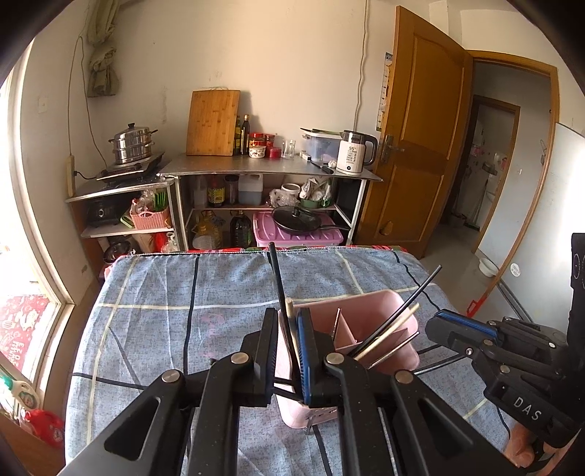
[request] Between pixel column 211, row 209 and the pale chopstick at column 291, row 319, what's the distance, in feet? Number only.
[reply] 4.6
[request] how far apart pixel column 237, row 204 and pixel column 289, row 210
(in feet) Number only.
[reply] 1.2
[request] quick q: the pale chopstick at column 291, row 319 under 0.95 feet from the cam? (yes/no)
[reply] Yes
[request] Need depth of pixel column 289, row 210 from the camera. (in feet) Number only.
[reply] 4.5
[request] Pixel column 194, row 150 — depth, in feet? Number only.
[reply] 4.0
